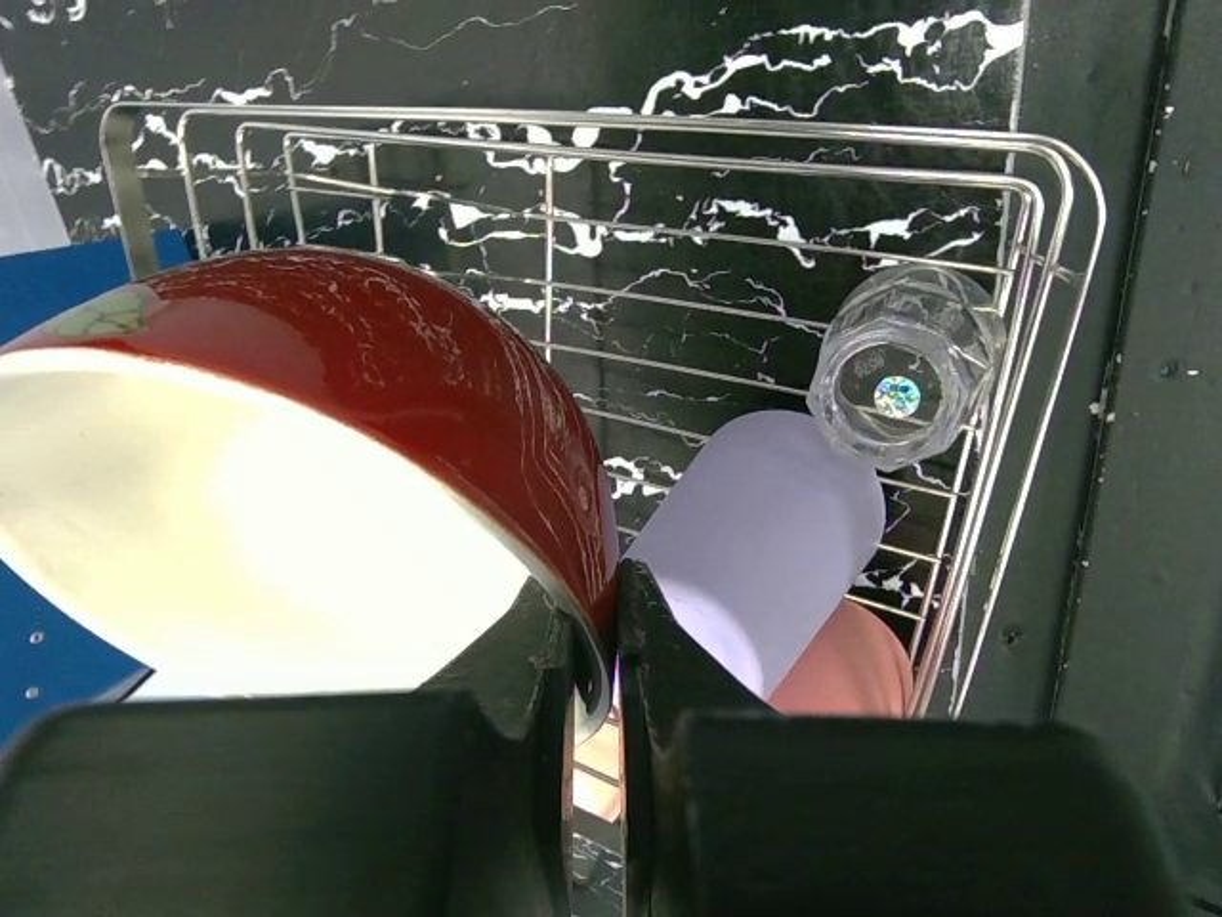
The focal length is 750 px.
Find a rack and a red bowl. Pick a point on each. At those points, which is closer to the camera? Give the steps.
Rack: pixel (676, 258), depth ≈ 33.5 cm
Red bowl: pixel (291, 469), depth ≈ 16.4 cm
Comparison: 16.4 < 33.5
Closer: red bowl
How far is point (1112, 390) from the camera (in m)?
0.266
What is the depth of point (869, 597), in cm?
35.1
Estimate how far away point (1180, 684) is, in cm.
29.0
